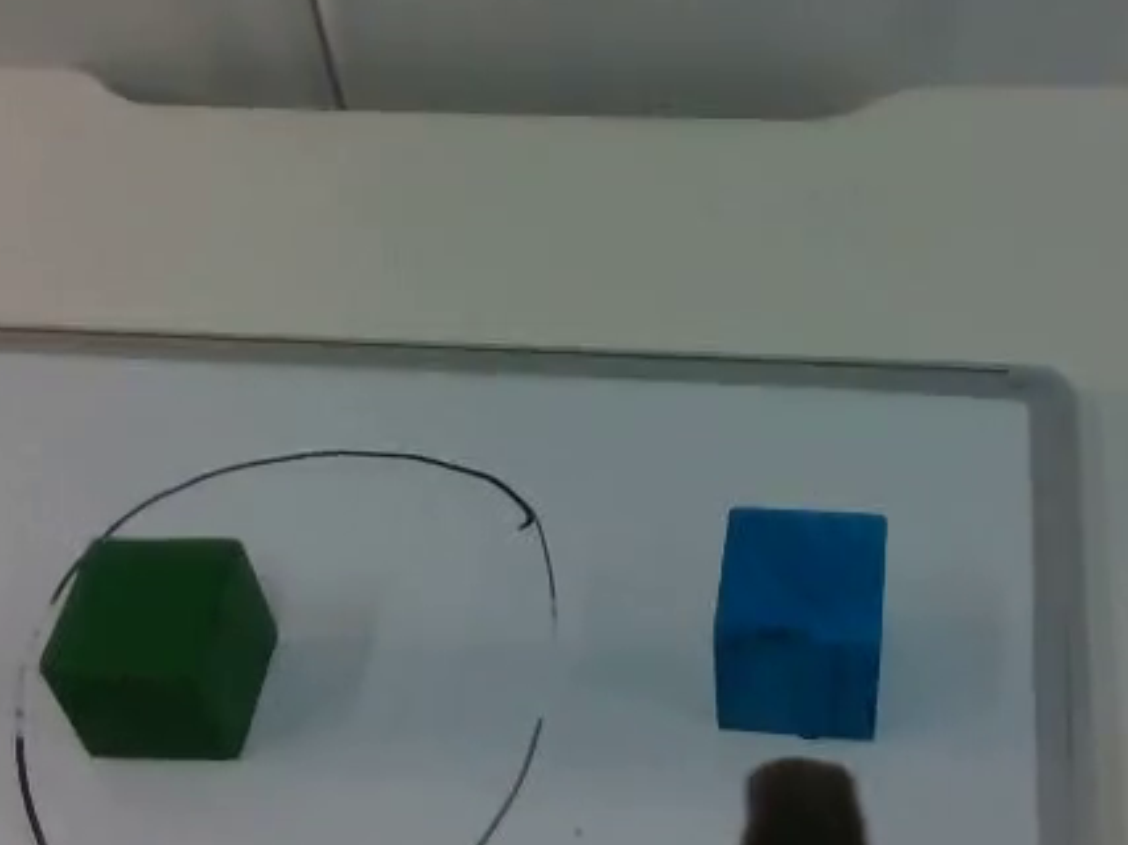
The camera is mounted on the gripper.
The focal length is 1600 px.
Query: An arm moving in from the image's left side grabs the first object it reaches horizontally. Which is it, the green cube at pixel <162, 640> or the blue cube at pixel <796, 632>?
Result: the green cube
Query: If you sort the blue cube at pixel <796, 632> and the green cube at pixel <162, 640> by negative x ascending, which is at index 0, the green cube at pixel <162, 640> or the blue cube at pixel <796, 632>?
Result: the blue cube
